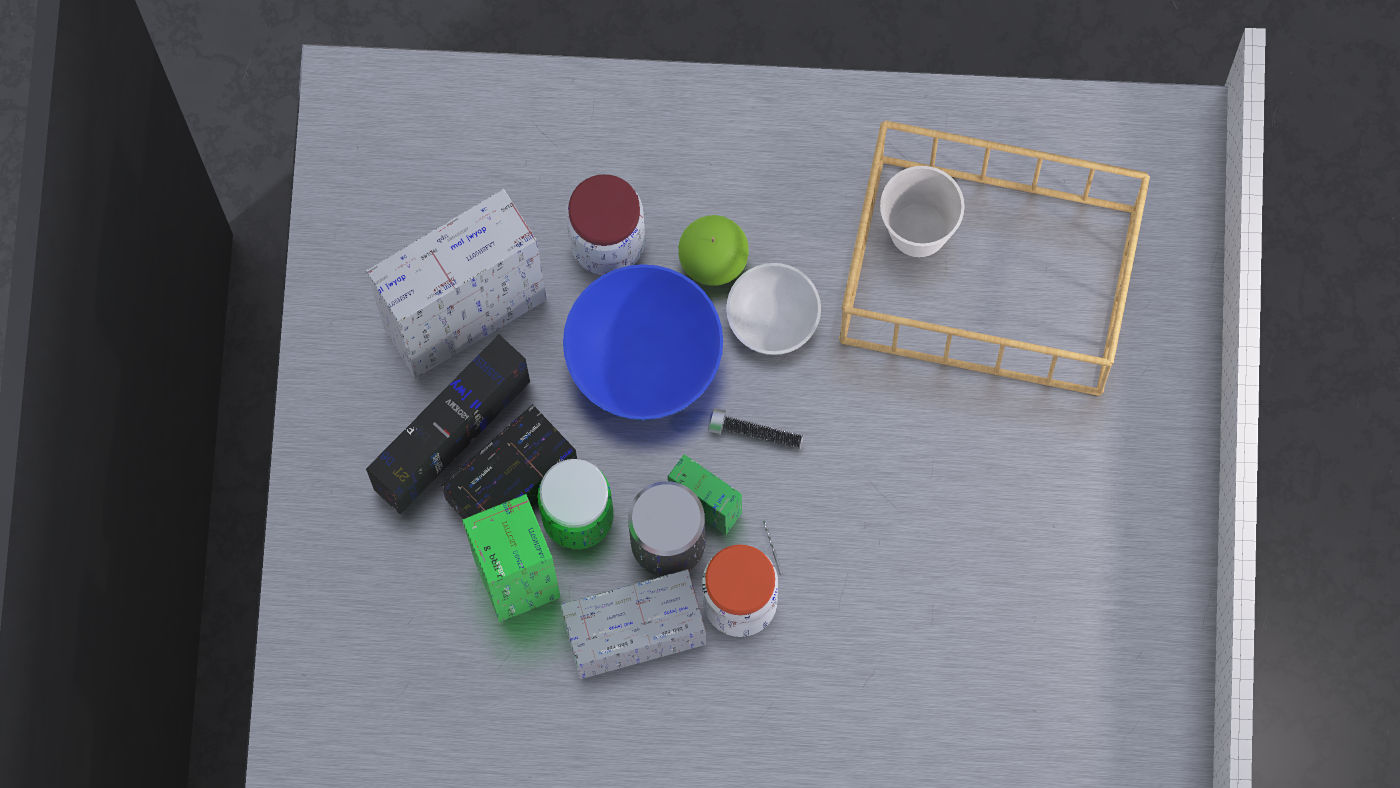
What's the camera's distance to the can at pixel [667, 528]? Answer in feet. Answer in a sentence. The range from the camera to the can at pixel [667, 528] is 13.1 feet.
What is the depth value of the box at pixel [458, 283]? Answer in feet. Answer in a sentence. The box at pixel [458, 283] is at a depth of 13.0 feet.
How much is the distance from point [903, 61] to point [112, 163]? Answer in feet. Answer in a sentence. The vector from point [903, 61] to point [112, 163] has a length of 4.1 feet.
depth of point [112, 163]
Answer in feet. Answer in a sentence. The estimated depth of point [112, 163] from the camera is 13.4 feet.
